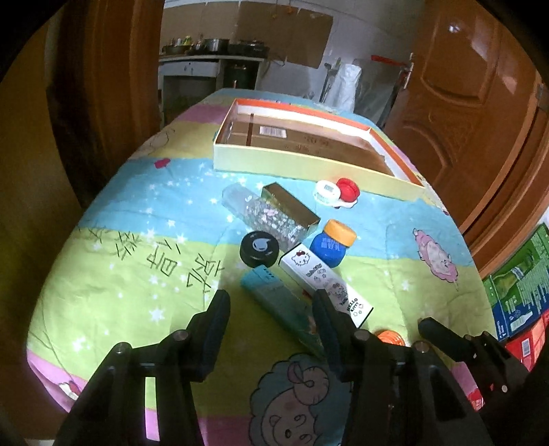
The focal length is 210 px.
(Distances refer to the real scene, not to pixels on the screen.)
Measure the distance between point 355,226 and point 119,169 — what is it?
0.290m

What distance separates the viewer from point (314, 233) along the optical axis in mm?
192

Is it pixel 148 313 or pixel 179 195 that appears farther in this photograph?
pixel 179 195

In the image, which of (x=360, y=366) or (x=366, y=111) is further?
(x=366, y=111)

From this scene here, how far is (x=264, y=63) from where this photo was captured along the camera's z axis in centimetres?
122.8

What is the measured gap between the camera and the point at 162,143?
0.249 metres

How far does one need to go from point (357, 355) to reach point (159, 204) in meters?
0.194

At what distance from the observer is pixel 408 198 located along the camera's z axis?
0.862 ft

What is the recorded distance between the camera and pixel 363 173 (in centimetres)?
23.2

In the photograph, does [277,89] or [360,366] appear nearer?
[360,366]

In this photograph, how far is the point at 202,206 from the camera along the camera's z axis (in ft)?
0.609

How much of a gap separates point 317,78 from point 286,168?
6.969ft

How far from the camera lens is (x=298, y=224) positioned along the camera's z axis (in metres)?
0.171

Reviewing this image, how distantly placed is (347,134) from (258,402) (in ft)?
1.546

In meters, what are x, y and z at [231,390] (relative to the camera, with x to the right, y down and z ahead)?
(-0.024, 0.089, 0.100)

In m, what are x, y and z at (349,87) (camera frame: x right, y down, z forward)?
(0.541, -1.060, 1.112)

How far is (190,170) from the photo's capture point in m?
0.217

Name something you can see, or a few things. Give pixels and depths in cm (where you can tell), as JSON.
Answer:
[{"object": "orange cap", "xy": [340, 232], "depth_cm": 17.0}, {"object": "white cartoon-cat box", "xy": [326, 285]}, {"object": "black round lid", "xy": [258, 249], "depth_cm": 15.5}, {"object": "teal box", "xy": [275, 298], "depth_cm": 13.2}, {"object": "gold box", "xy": [292, 206], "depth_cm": 18.6}, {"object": "colourful quilt", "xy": [130, 240], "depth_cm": 14.6}]
